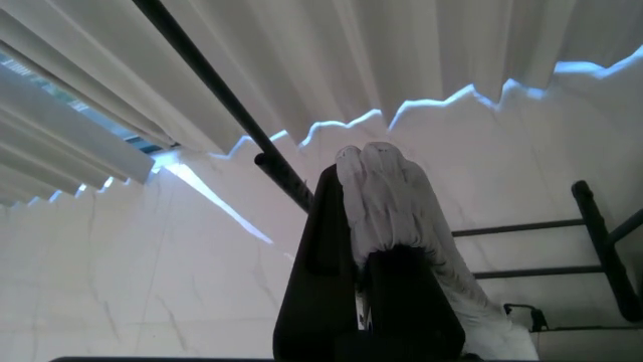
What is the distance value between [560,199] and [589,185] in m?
0.100

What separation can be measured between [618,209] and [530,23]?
642 millimetres

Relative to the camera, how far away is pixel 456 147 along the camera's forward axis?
4.178 ft

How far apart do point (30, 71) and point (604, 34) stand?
2.059 metres

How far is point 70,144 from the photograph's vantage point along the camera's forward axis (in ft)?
4.829

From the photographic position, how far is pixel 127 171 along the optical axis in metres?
1.694

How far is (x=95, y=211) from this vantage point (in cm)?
179.1

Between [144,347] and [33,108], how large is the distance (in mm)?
1094

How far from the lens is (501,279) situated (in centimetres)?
102.3

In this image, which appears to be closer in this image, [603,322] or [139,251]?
[603,322]

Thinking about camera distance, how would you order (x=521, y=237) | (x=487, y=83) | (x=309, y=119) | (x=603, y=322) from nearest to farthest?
(x=603, y=322) → (x=521, y=237) → (x=487, y=83) → (x=309, y=119)

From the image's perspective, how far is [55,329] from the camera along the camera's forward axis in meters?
1.534

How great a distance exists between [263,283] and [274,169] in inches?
32.73

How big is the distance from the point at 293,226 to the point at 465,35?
94.6 cm

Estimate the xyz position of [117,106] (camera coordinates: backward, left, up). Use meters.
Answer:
(-1.413, 0.888, 0.334)

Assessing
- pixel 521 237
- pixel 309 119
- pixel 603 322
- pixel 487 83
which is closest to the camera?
pixel 603 322

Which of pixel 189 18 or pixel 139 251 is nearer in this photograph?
pixel 189 18

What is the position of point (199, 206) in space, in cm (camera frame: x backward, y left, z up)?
(-157.3, 58.3, -11.7)

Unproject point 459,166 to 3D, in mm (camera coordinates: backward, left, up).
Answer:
(-1235, -528, 61)

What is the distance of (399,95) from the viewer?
1347mm

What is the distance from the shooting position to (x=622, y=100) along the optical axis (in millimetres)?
1140

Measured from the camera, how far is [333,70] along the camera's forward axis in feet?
4.071

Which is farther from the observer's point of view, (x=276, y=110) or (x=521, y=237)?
(x=276, y=110)
